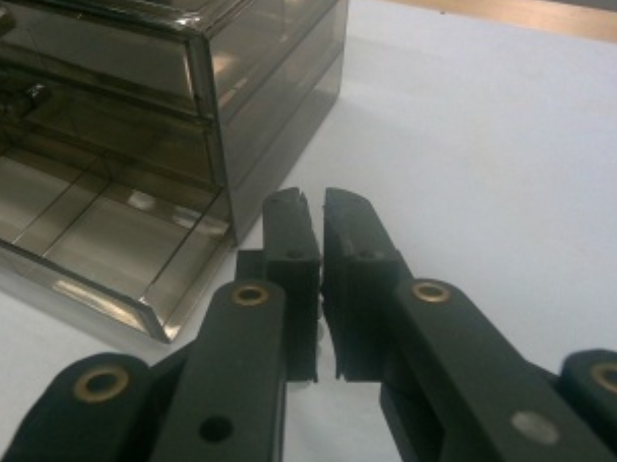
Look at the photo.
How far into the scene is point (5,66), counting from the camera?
177mm
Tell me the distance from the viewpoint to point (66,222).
209mm
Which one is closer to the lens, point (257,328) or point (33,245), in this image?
Point (257,328)
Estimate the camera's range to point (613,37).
368mm
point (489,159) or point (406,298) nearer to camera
Point (406,298)
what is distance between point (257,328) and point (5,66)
185mm
